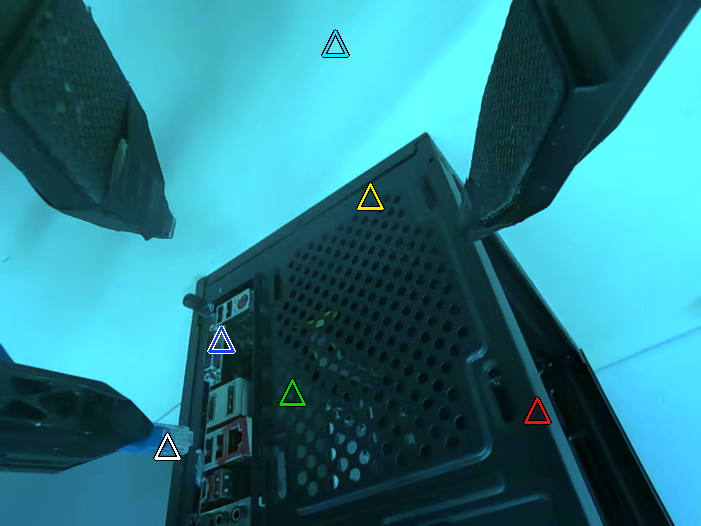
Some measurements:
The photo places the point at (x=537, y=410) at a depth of 142 mm.
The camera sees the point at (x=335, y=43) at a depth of 199 mm.
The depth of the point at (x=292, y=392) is 205 mm.
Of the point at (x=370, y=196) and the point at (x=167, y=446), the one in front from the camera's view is the point at (x=167, y=446).
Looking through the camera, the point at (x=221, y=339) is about 265 mm away.
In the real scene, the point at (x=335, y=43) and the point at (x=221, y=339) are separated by 178 mm, point to point.
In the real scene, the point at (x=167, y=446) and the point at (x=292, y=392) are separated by 59 mm, point to point.
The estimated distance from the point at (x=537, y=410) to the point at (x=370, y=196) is 142 mm.
